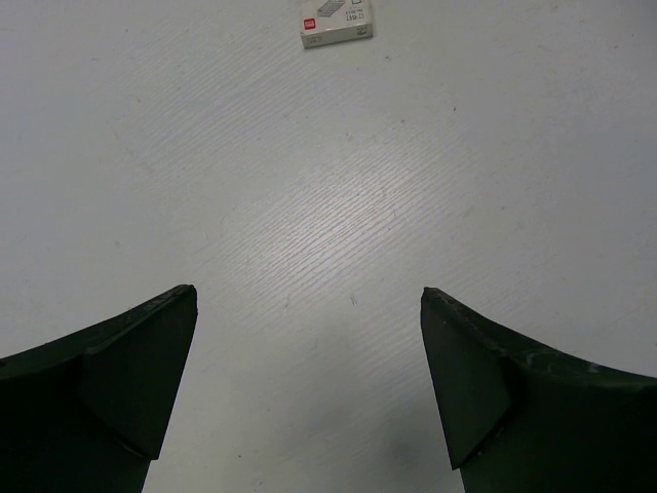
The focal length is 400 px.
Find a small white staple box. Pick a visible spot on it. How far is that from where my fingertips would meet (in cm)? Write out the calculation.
Where the fingertips would meet: at (306, 295), depth ≈ 14.9 cm
Small white staple box: at (330, 21), depth ≈ 30.4 cm
Forward = object depth − fingertip depth = 30.4 − 14.9 = 15.5 cm
Right of the fingertips ≈ 1.2 cm
Down from the fingertips ≈ -19.1 cm
Straight-line distance = √(forward² + right² + down²) = √(15.5² + 1.2² + (-19.1)²) = 24.6 cm
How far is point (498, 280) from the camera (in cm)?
27.9
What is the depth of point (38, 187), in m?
0.333
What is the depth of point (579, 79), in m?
0.291
